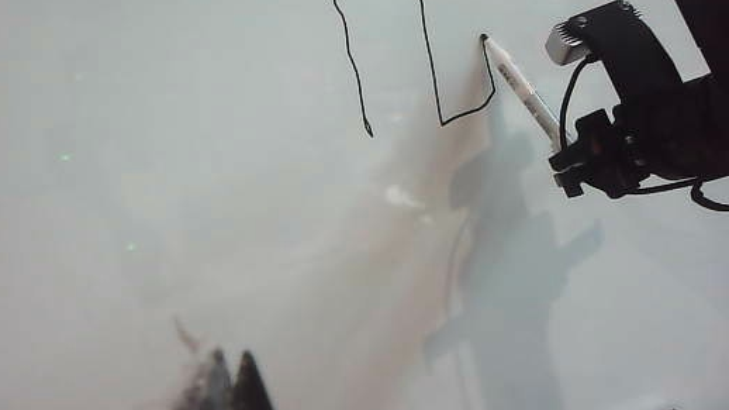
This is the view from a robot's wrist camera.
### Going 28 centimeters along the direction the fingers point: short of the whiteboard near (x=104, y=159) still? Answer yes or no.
yes

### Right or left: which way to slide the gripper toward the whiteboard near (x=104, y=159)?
left

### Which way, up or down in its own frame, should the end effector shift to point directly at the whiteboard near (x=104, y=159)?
down

